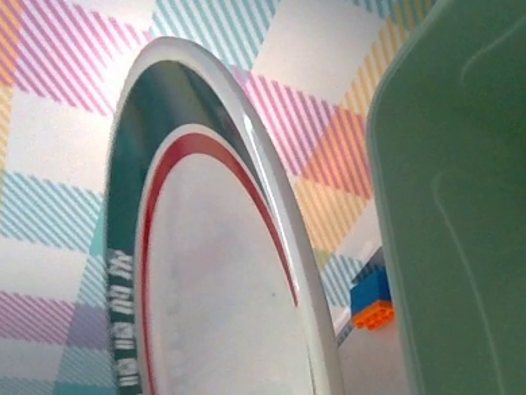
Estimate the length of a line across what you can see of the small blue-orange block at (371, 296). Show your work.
Real size ~ 8.4 cm
Edges: (371, 262), (371, 329)
Size in the image = 329 - 262 = 67 px
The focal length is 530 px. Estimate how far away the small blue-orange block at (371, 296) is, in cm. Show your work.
Distance from the camera = focal length * real size / size in the image = 530 * 8.4 / 67 = 66.4 cm
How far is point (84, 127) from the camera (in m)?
0.471
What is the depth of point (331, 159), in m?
0.542
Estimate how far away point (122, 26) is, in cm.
41.6
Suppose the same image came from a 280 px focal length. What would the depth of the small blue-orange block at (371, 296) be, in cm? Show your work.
Distance from the camera = focal length * real size / size in the image = 280 * 8.4 / 67 = 35.1 cm
